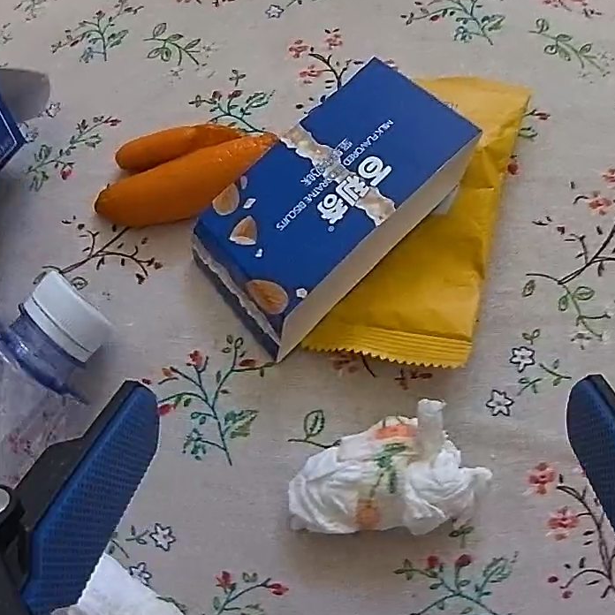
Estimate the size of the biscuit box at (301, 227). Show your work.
Actual size ≈ 10.3 cm
Edges: (227, 301), (433, 96)
Size in pixels = √((433 − 227)² + (301 − 96)²) = 291 px
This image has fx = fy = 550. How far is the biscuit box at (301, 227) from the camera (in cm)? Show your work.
Depth = focal length × actual size ÷ size in pixels = 550 × 10.3 ÷ 291 = 19.5 cm
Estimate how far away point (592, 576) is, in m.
0.15
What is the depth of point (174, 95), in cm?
24.6
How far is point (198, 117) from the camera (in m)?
0.24
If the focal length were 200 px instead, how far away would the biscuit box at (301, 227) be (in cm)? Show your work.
Depth = focal length × actual size ÷ size in pixels = 200 × 10.3 ÷ 291 = 7.1 cm
